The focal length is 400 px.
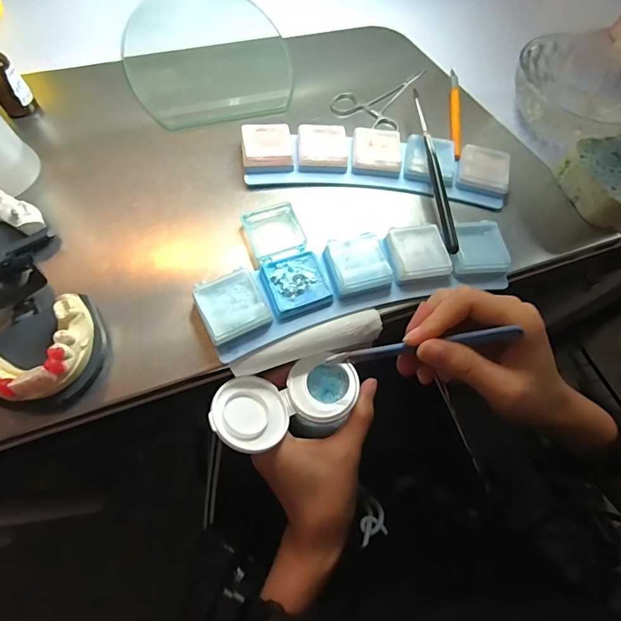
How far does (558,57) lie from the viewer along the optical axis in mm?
359

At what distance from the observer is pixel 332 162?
317 millimetres

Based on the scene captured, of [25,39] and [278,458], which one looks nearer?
[278,458]

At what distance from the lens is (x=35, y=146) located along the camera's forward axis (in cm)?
36.7

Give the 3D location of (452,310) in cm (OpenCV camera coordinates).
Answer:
(8.1, -0.1, 22.3)

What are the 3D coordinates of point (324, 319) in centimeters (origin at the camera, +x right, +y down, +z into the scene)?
(1.0, 0.4, 28.2)

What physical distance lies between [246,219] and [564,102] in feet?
1.06

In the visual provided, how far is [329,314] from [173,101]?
0.25m

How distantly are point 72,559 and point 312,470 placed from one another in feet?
3.33

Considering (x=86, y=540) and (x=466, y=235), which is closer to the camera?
(x=466, y=235)

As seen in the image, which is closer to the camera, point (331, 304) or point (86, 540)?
point (331, 304)

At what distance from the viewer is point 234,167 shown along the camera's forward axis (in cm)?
32.7

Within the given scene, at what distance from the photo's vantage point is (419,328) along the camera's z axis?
0.23 metres

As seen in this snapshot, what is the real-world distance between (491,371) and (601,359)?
76.0 cm

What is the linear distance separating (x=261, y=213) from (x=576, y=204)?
274 mm

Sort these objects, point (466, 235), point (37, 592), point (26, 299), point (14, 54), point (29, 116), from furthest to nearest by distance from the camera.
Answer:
point (37, 592) → point (14, 54) → point (29, 116) → point (466, 235) → point (26, 299)

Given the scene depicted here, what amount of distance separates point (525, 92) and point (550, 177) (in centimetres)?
8.1

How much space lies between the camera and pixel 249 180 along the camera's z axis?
12.57 inches

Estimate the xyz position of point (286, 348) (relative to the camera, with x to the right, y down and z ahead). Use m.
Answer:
(-0.016, 0.024, 0.274)

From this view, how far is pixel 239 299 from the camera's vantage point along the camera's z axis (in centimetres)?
27.0

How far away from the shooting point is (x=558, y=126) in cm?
33.4

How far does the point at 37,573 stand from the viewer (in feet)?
3.20

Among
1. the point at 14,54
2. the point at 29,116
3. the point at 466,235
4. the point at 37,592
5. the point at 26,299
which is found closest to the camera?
the point at 26,299
